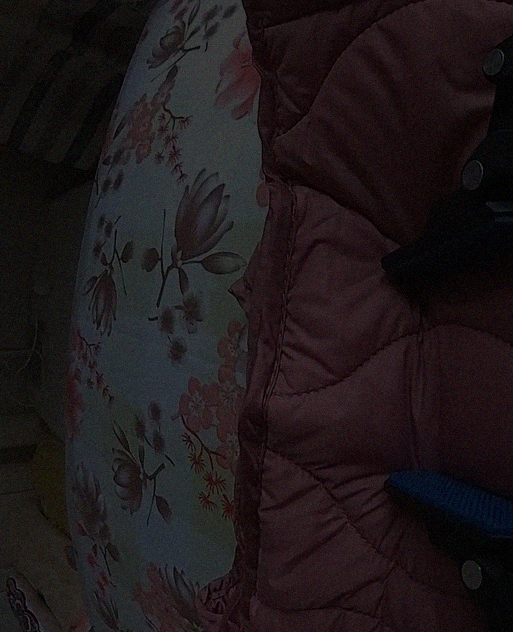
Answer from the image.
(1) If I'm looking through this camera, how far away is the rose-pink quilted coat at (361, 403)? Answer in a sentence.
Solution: Looking through the camera, the rose-pink quilted coat at (361, 403) is about 11.2 cm away.
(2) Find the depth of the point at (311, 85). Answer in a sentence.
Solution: Along the camera's viewing axis, the point at (311, 85) is 12.3 cm out.
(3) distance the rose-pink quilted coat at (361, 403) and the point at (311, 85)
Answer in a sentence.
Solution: The straight-line distance between the rose-pink quilted coat at (361, 403) and the point at (311, 85) is 10.8 cm.
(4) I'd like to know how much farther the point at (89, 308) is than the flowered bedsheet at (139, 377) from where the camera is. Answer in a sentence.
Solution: The depth offset of the point at (89, 308) relative to the flowered bedsheet at (139, 377) is 5.8 cm.
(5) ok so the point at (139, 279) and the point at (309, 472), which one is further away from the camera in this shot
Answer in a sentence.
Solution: Of the point at (139, 279) and the point at (309, 472), the one with the larger depth is the point at (139, 279).
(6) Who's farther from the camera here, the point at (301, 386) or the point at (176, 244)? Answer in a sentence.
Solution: Of the point at (301, 386) and the point at (176, 244), the more remote from the camera is the point at (176, 244).
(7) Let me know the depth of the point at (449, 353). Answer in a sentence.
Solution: From the viewpoint of this photo, the point at (449, 353) is 10.8 cm away.
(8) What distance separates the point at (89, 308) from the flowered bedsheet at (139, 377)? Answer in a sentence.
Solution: The real-world distance between the point at (89, 308) and the flowered bedsheet at (139, 377) is approximately 9.6 cm.
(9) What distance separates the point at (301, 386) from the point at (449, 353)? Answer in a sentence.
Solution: The distance from the point at (301, 386) to the point at (449, 353) is 4.5 cm.
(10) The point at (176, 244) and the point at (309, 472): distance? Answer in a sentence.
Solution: In the real scene, the point at (176, 244) and the point at (309, 472) are separated by 16.5 cm, point to point.
